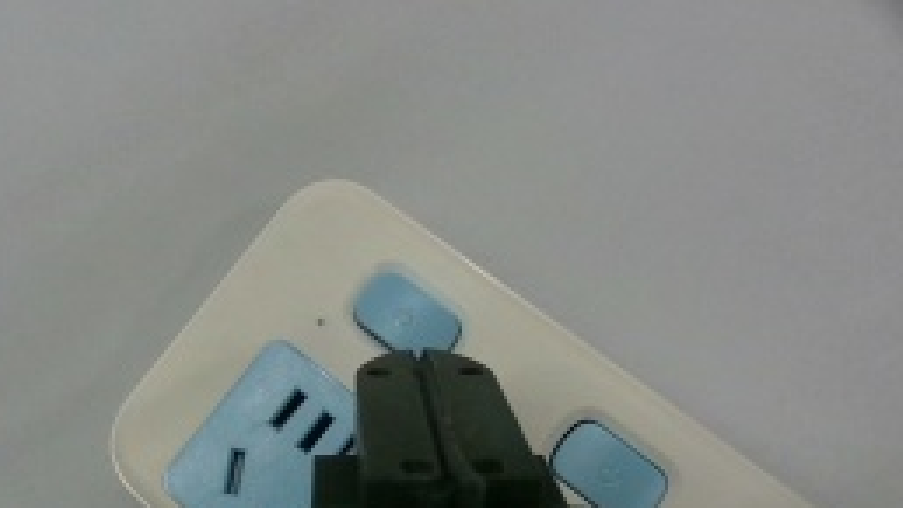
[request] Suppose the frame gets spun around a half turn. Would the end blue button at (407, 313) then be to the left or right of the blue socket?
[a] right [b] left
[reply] [b] left
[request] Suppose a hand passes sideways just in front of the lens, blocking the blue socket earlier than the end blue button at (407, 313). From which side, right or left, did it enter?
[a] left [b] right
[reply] [a] left
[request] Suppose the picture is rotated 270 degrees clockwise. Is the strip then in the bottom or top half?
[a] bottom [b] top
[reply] [a] bottom
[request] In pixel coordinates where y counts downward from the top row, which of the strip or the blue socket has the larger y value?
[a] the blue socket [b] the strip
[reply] [a] the blue socket
